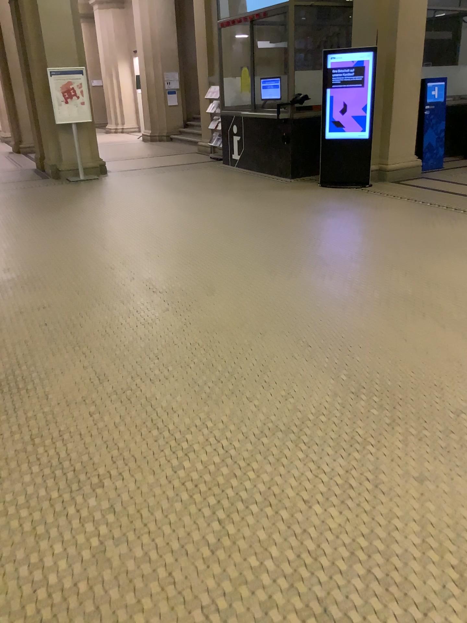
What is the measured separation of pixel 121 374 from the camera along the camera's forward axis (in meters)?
2.84

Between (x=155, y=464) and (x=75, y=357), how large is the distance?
1.14 meters

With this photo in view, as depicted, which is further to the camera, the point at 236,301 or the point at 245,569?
the point at 236,301

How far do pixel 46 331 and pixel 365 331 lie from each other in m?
2.06

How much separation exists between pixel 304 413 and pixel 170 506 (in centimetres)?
79

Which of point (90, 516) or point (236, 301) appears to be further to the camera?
point (236, 301)

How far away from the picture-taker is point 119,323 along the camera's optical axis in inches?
136

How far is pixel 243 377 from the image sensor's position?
276cm

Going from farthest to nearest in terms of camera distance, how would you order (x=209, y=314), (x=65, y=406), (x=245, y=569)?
(x=209, y=314) → (x=65, y=406) → (x=245, y=569)

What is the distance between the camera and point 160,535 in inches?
70.8

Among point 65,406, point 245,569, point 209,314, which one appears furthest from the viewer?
point 209,314

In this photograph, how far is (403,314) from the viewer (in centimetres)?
339

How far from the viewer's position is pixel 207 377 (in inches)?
110

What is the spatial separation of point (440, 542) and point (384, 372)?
1.11m

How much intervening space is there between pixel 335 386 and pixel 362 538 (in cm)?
95

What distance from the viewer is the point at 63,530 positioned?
1839 millimetres

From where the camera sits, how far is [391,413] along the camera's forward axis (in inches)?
94.1

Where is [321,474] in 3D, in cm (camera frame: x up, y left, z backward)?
(-67, -35, -204)

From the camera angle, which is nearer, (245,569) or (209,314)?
(245,569)

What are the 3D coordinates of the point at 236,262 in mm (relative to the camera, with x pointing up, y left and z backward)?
(364, -30, -4488)

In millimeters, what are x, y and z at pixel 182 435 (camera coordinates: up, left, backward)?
(-588, 225, -2318)

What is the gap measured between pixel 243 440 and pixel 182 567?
675mm

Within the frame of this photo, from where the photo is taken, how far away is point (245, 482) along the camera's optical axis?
2.02m
